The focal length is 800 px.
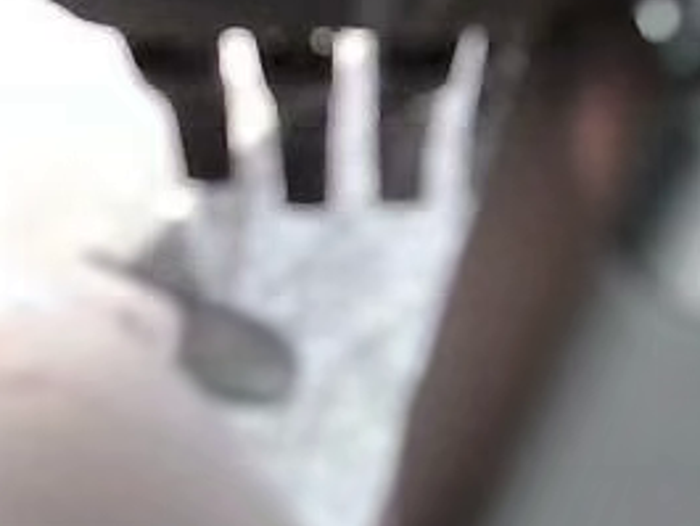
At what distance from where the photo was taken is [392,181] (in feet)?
0.784

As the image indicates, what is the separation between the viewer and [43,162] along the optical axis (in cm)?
56.1

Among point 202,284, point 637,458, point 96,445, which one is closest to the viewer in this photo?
point 637,458

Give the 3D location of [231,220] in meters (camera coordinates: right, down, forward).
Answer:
(-0.084, -0.030, 0.570)

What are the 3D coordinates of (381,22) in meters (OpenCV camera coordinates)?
(0.003, -0.020, 0.068)

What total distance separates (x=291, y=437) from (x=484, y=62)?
0.492m

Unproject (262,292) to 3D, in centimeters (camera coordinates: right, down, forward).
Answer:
(-6.2, 2.1, 57.2)

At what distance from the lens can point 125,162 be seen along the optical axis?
1.848 feet

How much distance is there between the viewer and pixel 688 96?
0.166 ft

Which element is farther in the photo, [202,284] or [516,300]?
[202,284]

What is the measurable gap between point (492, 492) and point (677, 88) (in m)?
0.039

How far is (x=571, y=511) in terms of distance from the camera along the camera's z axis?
0.070 meters

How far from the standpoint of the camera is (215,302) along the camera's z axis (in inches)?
22.40

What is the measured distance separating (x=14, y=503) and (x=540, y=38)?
75 millimetres

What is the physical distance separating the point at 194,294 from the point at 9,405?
46.3cm

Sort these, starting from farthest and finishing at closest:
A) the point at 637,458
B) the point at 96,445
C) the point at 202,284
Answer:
the point at 202,284
the point at 96,445
the point at 637,458

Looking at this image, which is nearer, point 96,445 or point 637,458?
point 637,458

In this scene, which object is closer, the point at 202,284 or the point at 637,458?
the point at 637,458

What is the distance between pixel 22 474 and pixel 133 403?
35 millimetres

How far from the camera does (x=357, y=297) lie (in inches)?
22.80

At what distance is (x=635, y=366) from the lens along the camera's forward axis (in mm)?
57

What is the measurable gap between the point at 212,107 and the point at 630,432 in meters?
0.143

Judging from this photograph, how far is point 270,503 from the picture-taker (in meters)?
0.132
